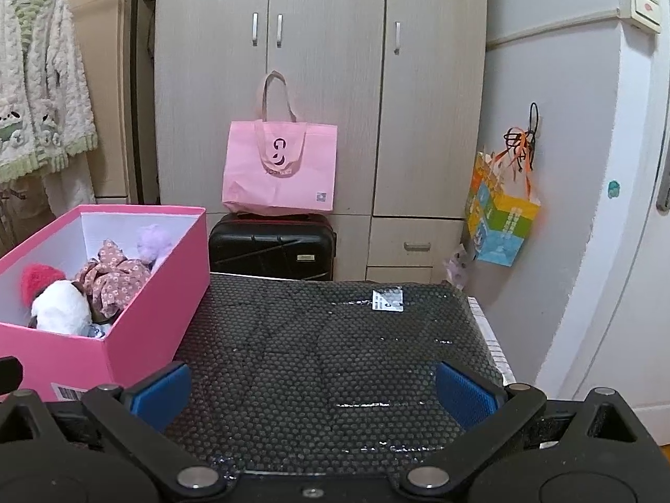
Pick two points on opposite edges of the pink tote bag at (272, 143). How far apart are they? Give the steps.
True size ≈ 31.3 cm
Edges: (228, 140), (336, 148)
Size in pixels = √((336 − 228)² + (148 − 140)²) = 108 px
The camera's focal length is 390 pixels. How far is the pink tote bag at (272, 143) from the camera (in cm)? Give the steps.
Distance = focal length × true size ÷ size in pixels = 390 × 31.3 ÷ 108 = 113.0 cm
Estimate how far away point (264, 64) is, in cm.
104.4
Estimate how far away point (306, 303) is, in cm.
51.4
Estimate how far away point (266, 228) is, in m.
1.10
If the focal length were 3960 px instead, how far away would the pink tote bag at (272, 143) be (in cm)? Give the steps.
Distance = focal length × true size ÷ size in pixels = 3960 × 31.3 ÷ 108 = 1147.7 cm
